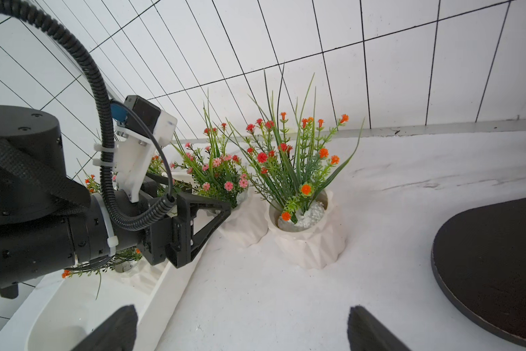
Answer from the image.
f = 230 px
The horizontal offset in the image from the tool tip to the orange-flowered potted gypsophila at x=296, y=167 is 2.2 in to the right.
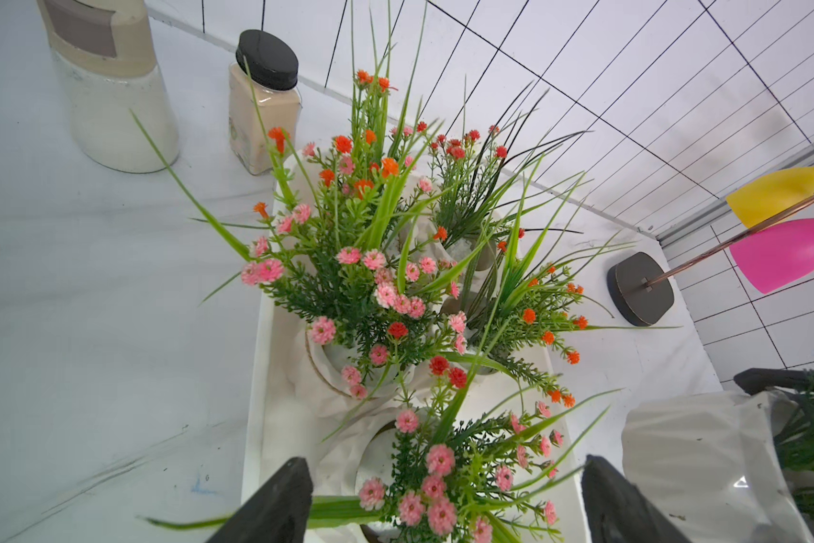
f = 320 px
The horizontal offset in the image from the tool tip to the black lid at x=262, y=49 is 5.1 in to the left.
